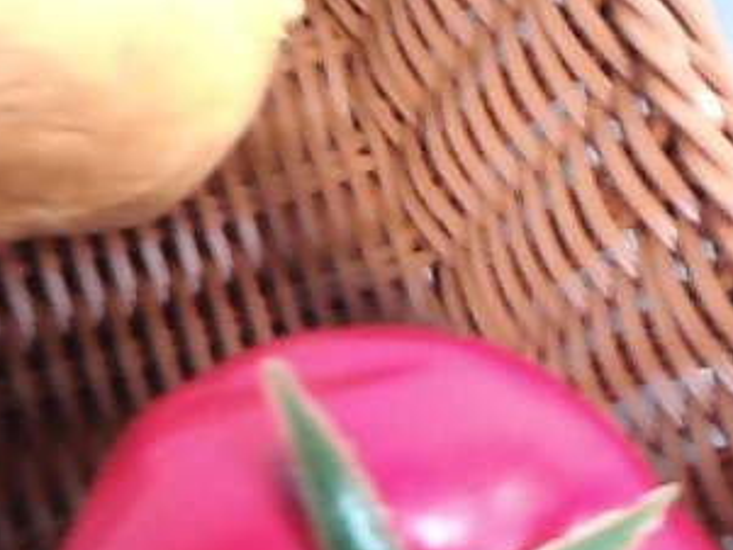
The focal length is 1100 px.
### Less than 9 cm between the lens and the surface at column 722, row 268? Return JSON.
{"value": false}

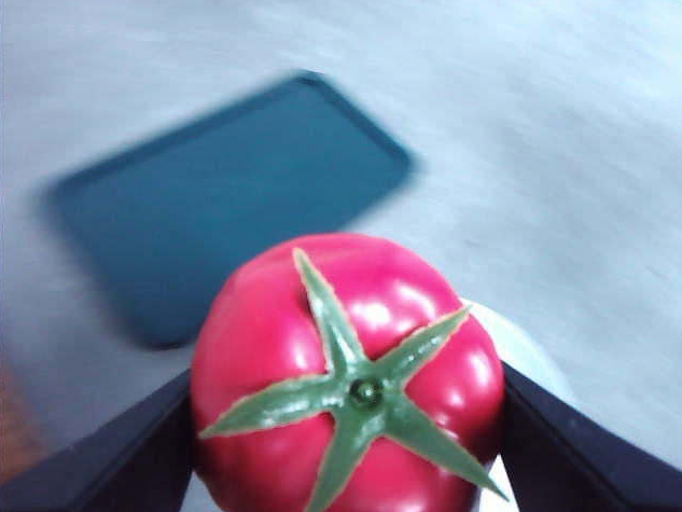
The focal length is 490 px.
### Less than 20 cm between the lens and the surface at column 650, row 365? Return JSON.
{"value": false}

